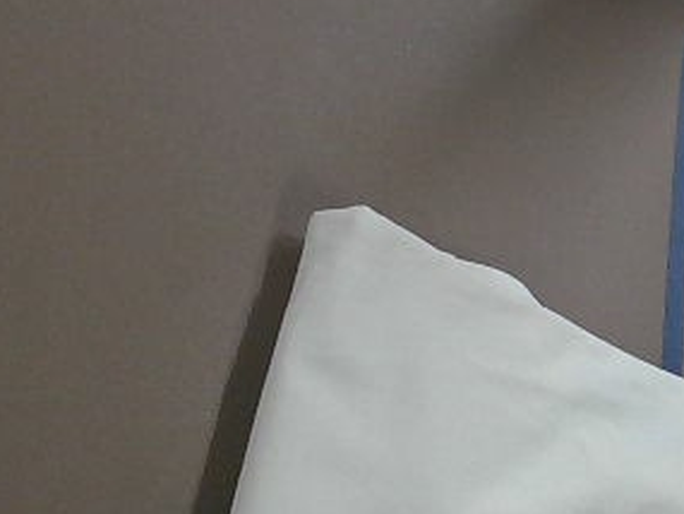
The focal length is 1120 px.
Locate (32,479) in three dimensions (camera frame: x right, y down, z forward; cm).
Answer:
(-8.1, 5.8, 28.9)

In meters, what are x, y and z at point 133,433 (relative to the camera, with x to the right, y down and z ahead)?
(-0.058, 0.049, 0.305)

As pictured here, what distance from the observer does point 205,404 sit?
31.8 centimetres

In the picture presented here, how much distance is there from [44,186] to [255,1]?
10.1 cm

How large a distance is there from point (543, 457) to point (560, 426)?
1.4cm

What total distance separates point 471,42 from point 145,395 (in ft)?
0.60

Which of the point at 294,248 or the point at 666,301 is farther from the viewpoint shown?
the point at 666,301

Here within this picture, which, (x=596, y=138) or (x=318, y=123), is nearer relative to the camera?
(x=318, y=123)

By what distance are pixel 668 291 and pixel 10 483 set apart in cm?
24.9

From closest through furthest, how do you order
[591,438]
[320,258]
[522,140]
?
[320,258]
[591,438]
[522,140]

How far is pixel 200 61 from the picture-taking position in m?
0.35

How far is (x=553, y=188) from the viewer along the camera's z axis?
40.6 cm

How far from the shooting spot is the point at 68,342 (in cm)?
30.5

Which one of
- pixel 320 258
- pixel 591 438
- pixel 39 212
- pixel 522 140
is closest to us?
pixel 39 212

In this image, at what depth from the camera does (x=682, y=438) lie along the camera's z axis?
0.40 m

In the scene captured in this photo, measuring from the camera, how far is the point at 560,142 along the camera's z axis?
1.360ft

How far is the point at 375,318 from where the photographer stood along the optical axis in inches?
13.81

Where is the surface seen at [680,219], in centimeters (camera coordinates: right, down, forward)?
(13.0, -1.4, 43.2)

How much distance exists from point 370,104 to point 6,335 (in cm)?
14.8

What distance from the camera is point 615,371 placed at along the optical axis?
391 mm

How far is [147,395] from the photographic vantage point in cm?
31.1

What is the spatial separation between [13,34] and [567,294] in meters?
0.20
